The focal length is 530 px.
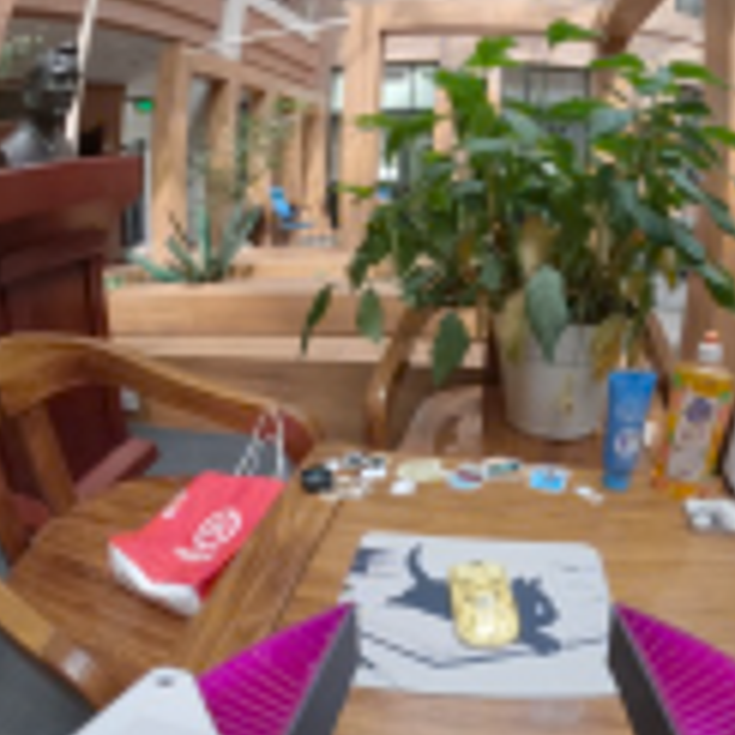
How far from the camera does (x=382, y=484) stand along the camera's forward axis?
2.181 feet

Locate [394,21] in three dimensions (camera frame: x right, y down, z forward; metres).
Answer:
(0.053, -3.214, 4.105)

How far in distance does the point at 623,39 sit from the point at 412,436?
4.352m

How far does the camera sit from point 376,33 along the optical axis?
417.8 cm

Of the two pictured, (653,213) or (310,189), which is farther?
(310,189)

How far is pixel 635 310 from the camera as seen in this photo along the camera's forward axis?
96.0 centimetres

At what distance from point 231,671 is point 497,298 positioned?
0.968 metres

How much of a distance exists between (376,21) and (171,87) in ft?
7.060

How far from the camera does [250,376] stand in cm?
191.8

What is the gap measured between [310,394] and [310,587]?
1.389m

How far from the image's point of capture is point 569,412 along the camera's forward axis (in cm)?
103.0

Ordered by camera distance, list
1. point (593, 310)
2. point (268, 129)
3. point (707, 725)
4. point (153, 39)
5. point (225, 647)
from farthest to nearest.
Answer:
point (268, 129), point (153, 39), point (593, 310), point (225, 647), point (707, 725)

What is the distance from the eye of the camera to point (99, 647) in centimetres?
58.9

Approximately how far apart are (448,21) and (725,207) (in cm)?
428.7

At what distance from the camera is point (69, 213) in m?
1.266

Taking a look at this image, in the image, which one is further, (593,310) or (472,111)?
(593,310)

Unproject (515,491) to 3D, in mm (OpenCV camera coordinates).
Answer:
(184, 155, 634)

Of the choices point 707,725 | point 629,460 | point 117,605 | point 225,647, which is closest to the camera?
point 707,725

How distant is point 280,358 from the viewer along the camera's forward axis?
6.129 ft

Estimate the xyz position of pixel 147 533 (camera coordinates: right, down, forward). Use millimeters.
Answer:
(-371, 253, 777)

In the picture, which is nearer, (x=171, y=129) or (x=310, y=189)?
(x=171, y=129)

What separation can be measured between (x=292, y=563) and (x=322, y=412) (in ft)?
4.430

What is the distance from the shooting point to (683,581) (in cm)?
43.7
